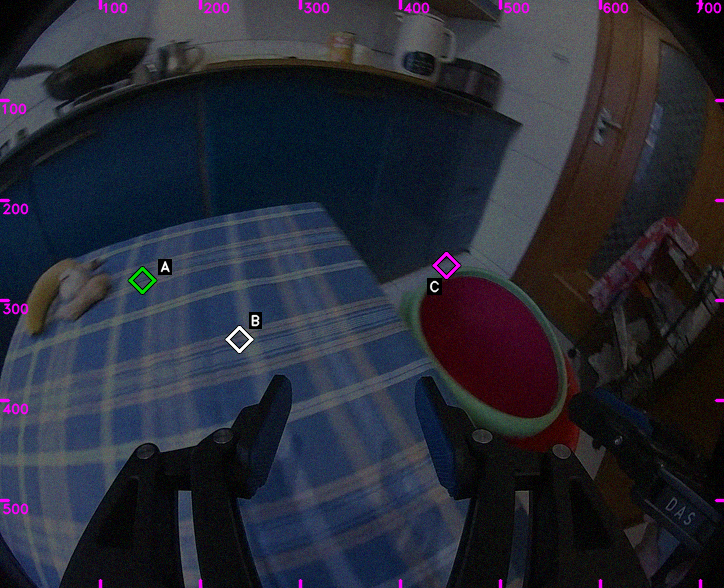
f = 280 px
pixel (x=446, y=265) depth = 1.32 m
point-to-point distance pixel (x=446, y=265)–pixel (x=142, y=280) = 1.28 m
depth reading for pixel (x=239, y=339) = 0.24 m
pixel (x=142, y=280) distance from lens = 0.27 m
